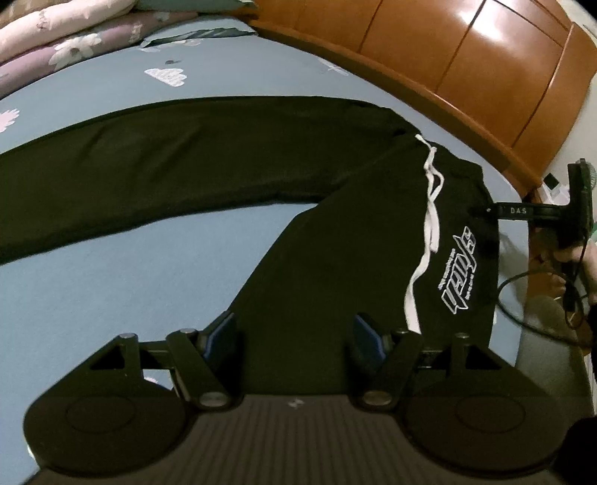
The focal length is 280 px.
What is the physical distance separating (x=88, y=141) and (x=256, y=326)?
315mm

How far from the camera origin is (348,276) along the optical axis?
0.247 meters

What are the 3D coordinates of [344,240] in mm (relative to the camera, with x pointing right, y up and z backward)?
(48, 11, -268)

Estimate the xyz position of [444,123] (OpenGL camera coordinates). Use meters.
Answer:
(0.414, 0.355, -0.629)

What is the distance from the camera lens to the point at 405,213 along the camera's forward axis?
326 mm

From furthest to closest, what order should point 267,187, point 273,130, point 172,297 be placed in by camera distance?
point 273,130
point 267,187
point 172,297

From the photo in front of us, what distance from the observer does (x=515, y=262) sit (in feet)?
1.213

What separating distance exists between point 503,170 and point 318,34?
0.717 meters

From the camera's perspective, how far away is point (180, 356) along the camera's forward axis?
0.270 feet

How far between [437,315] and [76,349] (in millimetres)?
327

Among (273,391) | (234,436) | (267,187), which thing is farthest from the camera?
(267,187)

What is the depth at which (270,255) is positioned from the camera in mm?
234

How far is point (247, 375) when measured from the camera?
16.9cm

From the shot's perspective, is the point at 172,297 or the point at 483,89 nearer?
the point at 172,297

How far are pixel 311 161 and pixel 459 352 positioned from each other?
0.298 metres

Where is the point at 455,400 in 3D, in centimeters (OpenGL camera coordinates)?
(4.0, -3.8, -5.4)

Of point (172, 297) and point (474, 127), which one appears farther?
point (474, 127)

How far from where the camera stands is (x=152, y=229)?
0.229 meters

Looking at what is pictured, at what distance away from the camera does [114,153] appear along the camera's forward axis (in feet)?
0.859

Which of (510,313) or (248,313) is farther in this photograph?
(510,313)

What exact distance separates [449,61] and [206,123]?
0.670m

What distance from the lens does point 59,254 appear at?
18.3 centimetres

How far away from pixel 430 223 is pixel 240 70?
0.511 meters
